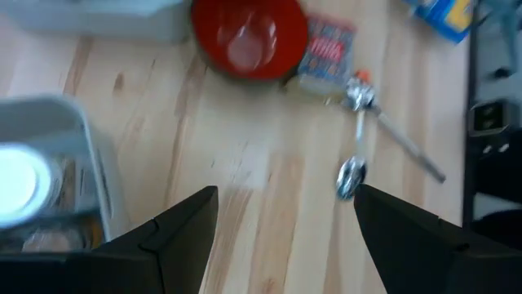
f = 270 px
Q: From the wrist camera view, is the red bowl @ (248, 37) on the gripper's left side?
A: Yep.
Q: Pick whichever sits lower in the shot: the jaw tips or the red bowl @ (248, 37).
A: The jaw tips.
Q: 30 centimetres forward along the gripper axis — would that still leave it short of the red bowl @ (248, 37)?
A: Nope.
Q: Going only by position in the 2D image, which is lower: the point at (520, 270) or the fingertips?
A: The point at (520, 270).
